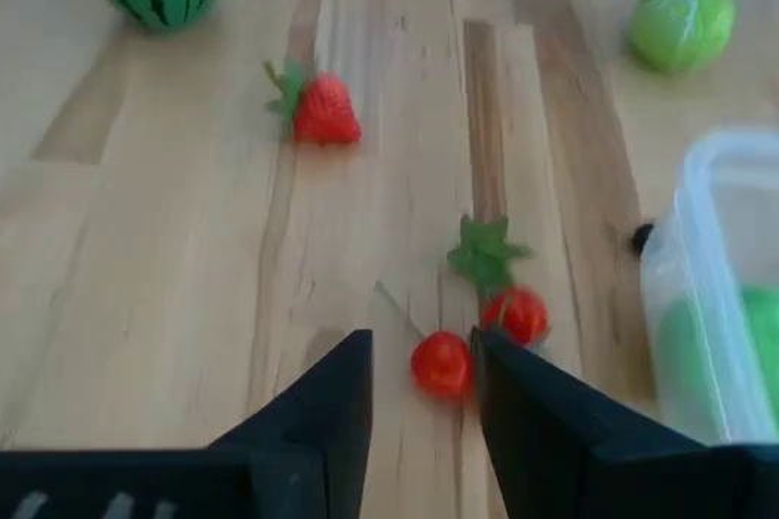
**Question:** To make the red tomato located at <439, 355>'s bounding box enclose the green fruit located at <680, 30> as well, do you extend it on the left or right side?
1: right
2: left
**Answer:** 1

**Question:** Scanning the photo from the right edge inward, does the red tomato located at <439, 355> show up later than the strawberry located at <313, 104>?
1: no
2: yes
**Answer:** 1

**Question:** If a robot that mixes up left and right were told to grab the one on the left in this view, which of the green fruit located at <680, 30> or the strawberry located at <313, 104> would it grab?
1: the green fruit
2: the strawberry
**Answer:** 1

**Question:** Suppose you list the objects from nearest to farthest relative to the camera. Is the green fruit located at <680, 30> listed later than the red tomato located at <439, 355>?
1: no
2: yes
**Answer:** 2

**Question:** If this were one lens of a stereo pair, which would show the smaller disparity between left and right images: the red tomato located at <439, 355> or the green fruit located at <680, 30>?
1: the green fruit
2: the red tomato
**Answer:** 1

